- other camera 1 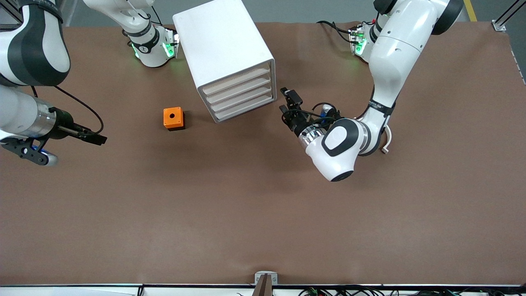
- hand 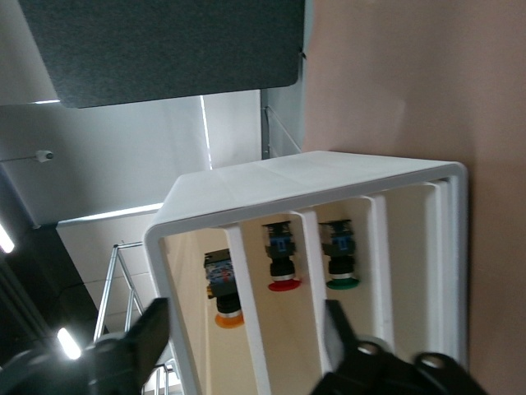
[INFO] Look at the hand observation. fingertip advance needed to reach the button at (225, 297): 16.3 cm
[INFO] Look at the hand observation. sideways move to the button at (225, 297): left by 3.2 cm
